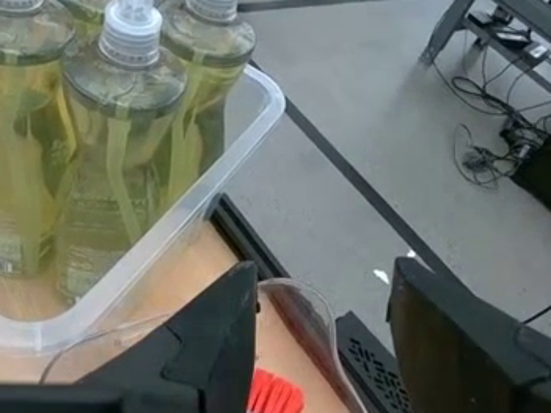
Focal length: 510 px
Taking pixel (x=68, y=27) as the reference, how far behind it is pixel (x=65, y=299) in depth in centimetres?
11.3 centimeters behind.
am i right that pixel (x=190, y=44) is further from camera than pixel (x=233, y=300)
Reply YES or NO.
YES
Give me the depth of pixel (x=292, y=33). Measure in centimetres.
About 248.2 centimeters.
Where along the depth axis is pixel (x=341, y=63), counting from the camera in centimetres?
Maybe 244.4 centimeters.
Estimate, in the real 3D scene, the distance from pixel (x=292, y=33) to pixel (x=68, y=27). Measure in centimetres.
Around 236.3 centimeters.
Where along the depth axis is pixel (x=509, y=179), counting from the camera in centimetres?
227.4 centimeters or so.
